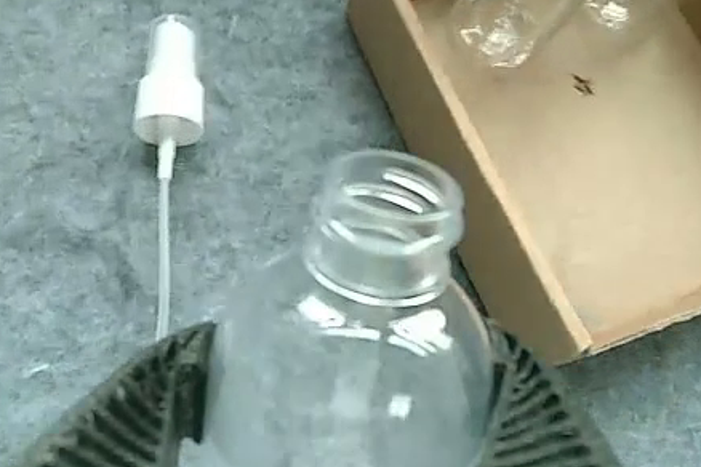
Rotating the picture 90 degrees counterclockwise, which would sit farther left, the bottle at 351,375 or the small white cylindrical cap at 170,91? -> the small white cylindrical cap
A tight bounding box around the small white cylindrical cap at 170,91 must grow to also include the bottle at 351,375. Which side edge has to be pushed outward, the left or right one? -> right
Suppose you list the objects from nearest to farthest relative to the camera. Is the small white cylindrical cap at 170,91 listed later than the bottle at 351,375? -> yes
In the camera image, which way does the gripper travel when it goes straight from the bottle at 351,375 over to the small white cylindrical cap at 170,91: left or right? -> left
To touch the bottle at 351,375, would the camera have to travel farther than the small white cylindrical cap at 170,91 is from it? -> no
